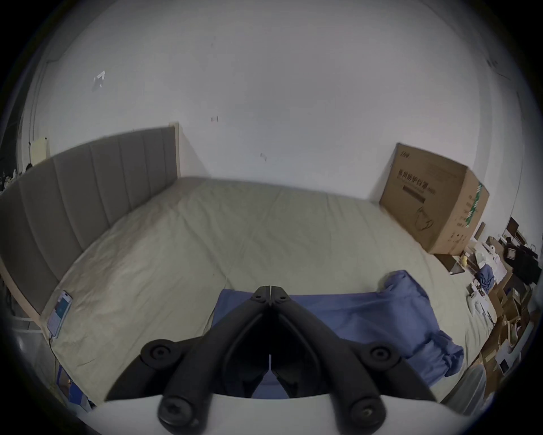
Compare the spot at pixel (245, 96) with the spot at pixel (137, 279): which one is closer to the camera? Out of the spot at pixel (245, 96) and the spot at pixel (137, 279), closest to the camera is the spot at pixel (137, 279).
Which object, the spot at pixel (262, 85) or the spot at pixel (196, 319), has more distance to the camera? Of the spot at pixel (262, 85) and the spot at pixel (196, 319), the more remote from the camera is the spot at pixel (262, 85).
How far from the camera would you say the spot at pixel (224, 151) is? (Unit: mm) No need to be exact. The spot at pixel (224, 151) lies at roughly 945 millimetres from the camera.
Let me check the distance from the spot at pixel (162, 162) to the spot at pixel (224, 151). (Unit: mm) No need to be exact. In the real scene, the spot at pixel (162, 162) and the spot at pixel (224, 151) are separated by 394 millimetres, point to point.
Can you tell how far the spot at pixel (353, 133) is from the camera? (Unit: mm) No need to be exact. Looking through the camera, the spot at pixel (353, 133) is about 852 millimetres away.
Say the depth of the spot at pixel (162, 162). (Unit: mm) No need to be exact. The camera depth at the spot at pixel (162, 162) is 746 millimetres.
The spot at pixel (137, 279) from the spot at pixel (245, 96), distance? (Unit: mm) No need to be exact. The distance of the spot at pixel (137, 279) from the spot at pixel (245, 96) is about 1008 millimetres.
